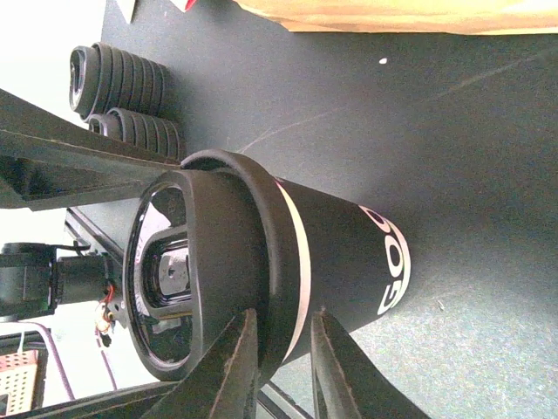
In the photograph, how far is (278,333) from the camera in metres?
0.10

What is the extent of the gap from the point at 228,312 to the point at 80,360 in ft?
2.09

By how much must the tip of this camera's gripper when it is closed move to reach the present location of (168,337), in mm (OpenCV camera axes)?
(-39, 10, 20)

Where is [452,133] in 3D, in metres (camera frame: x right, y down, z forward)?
(0.088, -0.038, 0.167)

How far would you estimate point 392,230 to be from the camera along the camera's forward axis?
0.566 ft

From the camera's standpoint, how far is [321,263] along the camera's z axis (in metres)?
0.11

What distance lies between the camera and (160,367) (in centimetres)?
11.0

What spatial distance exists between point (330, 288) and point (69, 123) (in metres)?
0.10

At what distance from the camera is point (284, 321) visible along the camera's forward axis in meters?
0.10

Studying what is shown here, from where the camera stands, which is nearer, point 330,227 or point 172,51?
point 330,227

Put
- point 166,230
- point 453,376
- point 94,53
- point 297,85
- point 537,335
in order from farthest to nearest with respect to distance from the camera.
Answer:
point 94,53 → point 297,85 → point 453,376 → point 537,335 → point 166,230

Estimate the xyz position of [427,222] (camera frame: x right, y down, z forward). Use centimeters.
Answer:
(7.8, 0.6, 17.4)

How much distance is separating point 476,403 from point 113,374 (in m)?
0.47

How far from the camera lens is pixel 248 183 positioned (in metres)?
0.10

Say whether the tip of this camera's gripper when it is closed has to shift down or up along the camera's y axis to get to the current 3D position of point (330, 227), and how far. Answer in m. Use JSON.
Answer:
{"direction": "up", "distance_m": 0.027}

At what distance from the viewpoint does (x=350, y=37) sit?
0.21 meters

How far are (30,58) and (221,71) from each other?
0.51 metres

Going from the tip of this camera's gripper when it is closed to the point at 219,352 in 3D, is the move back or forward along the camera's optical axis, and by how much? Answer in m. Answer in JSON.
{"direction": "back", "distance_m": 0.025}

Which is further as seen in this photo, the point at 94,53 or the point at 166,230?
the point at 94,53

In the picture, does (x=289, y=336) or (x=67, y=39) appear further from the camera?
(x=67, y=39)

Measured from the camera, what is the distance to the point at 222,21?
32.4cm

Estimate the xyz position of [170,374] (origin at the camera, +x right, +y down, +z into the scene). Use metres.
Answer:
(-0.032, 0.051, 0.105)

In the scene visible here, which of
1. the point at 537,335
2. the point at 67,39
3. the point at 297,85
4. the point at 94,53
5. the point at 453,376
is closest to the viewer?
the point at 537,335

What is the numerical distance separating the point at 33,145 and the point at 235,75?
229 mm

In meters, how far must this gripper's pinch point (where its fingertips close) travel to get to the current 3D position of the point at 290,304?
0.007

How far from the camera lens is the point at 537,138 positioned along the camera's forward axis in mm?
142

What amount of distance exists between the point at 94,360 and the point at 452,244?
56.3 centimetres
